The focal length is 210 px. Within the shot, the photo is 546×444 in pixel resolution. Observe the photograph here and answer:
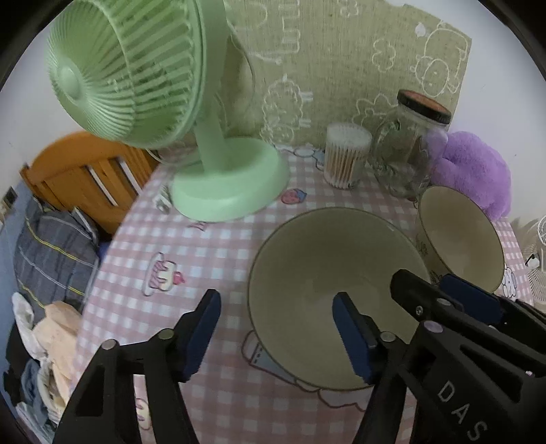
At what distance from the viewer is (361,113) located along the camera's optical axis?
26.0 cm

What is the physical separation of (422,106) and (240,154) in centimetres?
24.5

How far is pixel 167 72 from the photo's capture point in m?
0.08

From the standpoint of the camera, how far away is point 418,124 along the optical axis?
0.544 feet

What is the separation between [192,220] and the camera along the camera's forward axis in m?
0.24

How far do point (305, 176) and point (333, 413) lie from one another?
0.915ft

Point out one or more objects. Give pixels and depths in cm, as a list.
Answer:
- table [191, 260]: 21.3 cm

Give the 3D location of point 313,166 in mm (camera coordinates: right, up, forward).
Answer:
(57, 107, 293)

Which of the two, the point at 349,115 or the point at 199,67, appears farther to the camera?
the point at 349,115

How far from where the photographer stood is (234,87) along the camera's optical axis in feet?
0.83

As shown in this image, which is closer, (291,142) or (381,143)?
(381,143)

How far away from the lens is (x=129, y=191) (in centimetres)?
44.9

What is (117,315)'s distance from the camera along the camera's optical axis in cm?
17.4

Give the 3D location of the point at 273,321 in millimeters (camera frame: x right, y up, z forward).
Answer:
(-1, -50, 121)

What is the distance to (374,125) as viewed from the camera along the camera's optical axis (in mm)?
272

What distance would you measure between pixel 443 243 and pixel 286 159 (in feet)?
0.80

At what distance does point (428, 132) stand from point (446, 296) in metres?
0.20

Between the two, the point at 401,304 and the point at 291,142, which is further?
the point at 291,142
